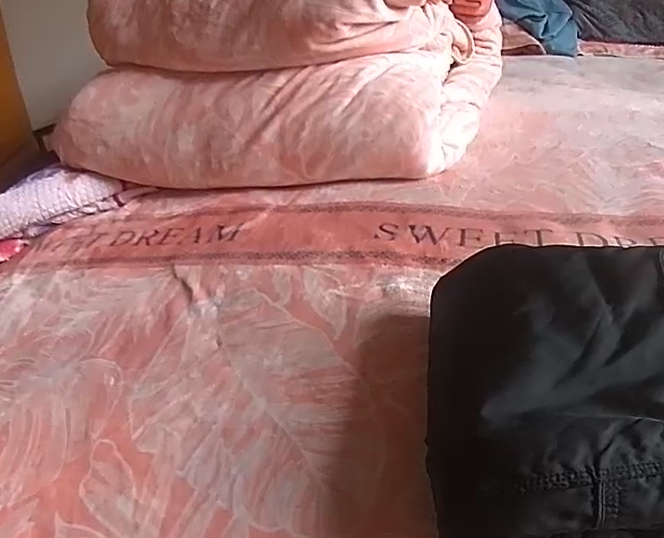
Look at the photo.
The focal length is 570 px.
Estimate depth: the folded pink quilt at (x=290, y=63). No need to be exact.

735mm

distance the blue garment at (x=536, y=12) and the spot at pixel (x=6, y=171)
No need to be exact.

1941mm

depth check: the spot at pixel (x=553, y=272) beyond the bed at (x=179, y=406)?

no

